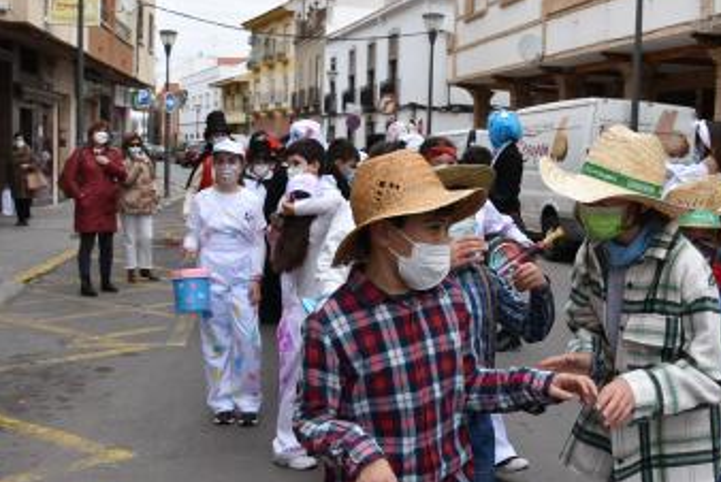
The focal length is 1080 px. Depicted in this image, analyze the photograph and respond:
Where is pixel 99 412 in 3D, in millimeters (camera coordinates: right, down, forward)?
(-1610, 1064, 6764)

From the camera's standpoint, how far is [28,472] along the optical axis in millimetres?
5468

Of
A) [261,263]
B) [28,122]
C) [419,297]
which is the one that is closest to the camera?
[419,297]

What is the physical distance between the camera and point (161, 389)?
7.43 m

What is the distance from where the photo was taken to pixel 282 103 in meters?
69.5

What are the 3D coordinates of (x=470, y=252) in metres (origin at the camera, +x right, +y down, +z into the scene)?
(0.31, 0.03, 3.05)

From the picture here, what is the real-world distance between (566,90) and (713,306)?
22.2 metres

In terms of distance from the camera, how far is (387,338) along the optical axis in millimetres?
2454

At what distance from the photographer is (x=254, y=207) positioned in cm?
642

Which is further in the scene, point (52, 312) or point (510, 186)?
point (52, 312)

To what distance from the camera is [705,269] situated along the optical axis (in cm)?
275

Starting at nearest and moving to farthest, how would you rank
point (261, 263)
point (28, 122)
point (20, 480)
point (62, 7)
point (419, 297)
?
point (419, 297), point (20, 480), point (261, 263), point (62, 7), point (28, 122)

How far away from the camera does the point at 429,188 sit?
246cm

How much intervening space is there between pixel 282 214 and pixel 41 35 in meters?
16.9

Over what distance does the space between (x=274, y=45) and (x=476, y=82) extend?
1738 inches

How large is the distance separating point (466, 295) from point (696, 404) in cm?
65

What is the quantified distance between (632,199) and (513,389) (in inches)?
22.7

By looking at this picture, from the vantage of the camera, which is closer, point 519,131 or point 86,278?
point 519,131

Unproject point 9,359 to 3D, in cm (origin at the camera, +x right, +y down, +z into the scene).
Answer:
(-268, 91, 843)

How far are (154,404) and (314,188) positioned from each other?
228 centimetres

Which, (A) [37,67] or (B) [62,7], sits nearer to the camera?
(B) [62,7]

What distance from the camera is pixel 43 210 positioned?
964 inches

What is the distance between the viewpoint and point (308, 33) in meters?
62.2
